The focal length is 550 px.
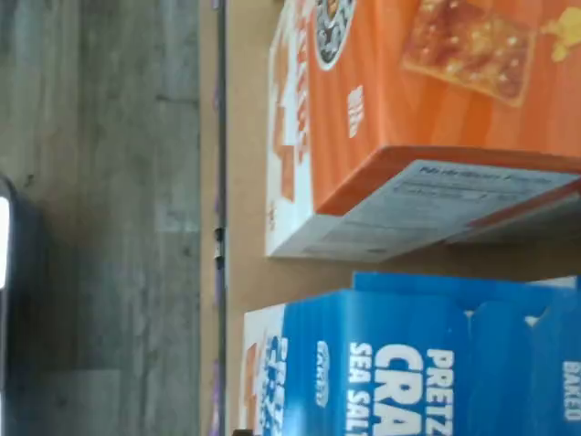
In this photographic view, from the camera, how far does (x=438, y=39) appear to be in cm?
14.1

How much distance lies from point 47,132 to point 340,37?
3.243ft

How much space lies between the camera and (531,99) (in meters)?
0.142

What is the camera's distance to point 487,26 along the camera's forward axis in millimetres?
144

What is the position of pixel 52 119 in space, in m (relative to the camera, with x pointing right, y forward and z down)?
(-0.444, 1.048, -0.184)

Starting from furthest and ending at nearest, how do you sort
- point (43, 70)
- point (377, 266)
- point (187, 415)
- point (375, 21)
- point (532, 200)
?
point (43, 70) → point (187, 415) → point (377, 266) → point (532, 200) → point (375, 21)

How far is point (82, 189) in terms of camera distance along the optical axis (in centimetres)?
103.2

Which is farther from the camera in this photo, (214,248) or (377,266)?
(214,248)

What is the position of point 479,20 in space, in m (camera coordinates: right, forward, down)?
(0.049, 0.144, -0.051)

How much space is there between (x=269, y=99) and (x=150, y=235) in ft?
2.436

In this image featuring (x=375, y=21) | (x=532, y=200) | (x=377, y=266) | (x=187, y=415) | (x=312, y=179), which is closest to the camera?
(x=375, y=21)

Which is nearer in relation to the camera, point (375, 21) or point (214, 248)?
point (375, 21)

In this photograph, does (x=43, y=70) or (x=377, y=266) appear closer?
(x=377, y=266)

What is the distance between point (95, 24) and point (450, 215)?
3.513ft

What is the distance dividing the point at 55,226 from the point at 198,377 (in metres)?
0.377

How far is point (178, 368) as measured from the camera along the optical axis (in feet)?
3.271

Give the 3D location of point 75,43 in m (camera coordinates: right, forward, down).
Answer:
(-0.416, 1.087, -0.337)

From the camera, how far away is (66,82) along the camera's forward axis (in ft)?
3.502

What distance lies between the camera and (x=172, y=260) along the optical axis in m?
1.036

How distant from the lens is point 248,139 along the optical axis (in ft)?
1.148

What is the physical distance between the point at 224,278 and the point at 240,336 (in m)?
0.038

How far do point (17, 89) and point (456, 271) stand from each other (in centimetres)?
97.2

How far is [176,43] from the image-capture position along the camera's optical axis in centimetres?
112.7
